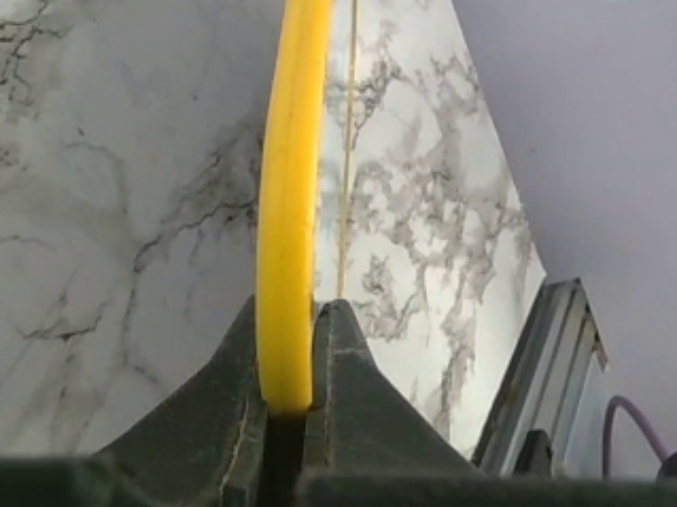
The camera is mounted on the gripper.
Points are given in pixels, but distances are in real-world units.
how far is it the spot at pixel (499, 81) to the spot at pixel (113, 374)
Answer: 50.5 cm
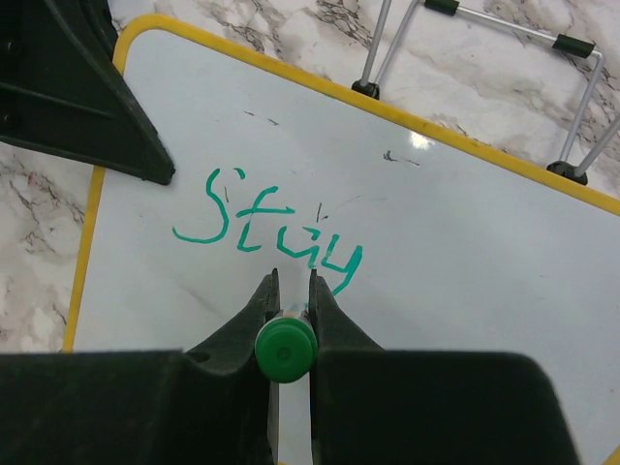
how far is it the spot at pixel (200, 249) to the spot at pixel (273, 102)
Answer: 8.1 cm
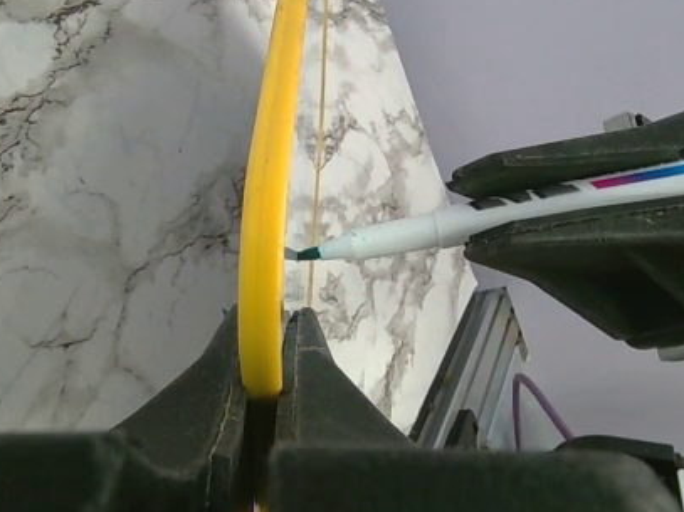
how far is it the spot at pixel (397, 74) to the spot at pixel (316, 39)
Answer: 15.2 cm
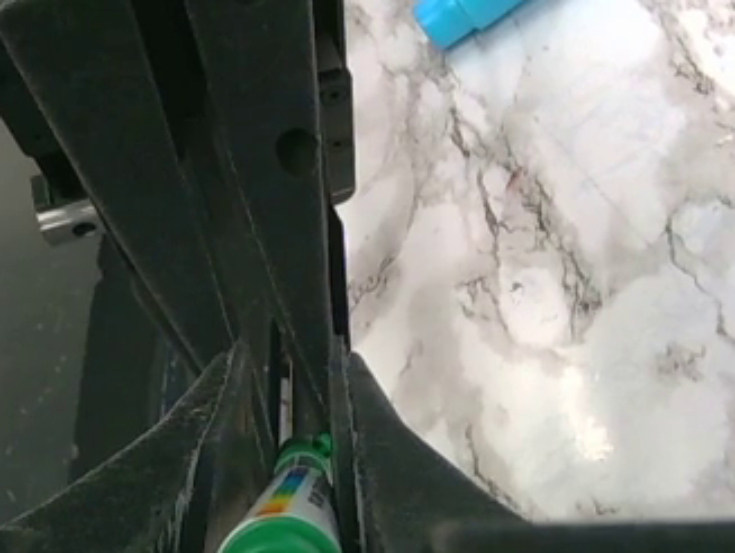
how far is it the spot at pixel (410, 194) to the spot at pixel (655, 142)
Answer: 10.8 cm
